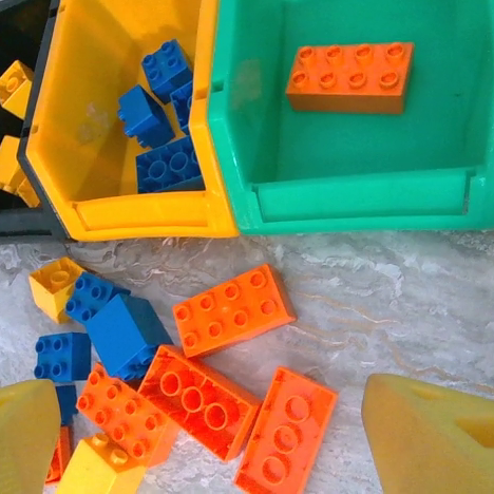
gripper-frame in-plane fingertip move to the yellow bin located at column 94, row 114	left 7.7 cm and up 3.0 cm
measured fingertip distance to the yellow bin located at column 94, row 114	24.0 cm
